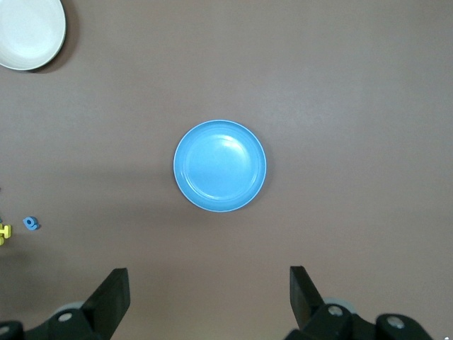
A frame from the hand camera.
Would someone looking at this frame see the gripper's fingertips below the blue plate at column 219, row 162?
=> Yes.
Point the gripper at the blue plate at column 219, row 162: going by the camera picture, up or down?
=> Up.
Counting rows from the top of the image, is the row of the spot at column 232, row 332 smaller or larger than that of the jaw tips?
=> Larger.
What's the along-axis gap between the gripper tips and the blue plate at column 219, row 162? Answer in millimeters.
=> 440 mm.
